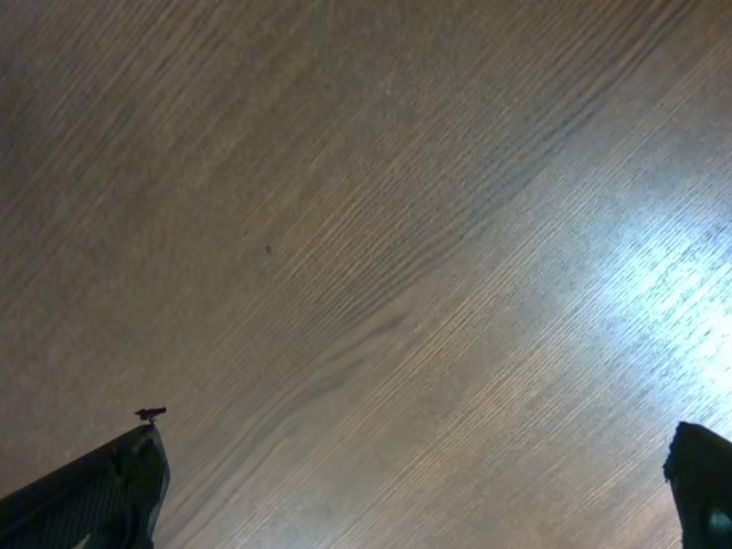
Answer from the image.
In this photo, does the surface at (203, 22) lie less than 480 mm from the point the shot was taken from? yes
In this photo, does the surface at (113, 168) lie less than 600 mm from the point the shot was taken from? yes
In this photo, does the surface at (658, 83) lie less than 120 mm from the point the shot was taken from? no
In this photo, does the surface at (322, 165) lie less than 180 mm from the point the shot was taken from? no
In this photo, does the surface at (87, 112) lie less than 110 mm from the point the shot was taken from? no
